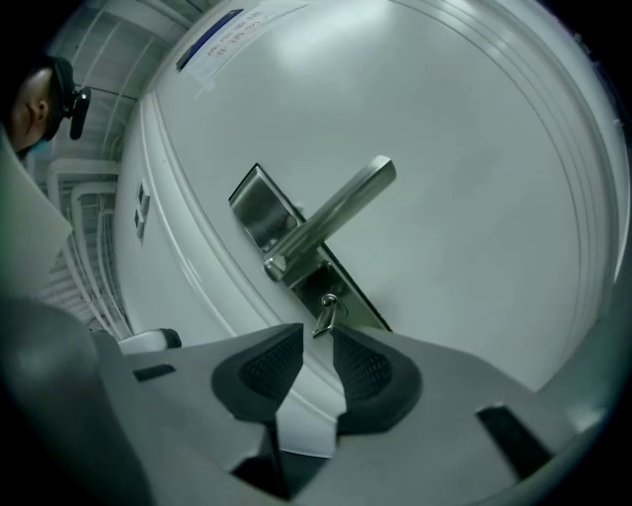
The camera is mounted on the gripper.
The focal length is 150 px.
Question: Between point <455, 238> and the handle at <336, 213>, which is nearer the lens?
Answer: the handle at <336, 213>

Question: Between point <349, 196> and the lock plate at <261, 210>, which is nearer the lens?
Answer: point <349, 196>

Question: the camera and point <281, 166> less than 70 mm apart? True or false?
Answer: false

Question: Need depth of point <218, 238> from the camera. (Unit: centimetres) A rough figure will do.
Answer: about 22 cm

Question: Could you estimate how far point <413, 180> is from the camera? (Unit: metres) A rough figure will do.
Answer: about 0.13 m

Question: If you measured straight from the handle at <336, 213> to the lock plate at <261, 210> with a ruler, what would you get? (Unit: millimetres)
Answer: about 113 mm

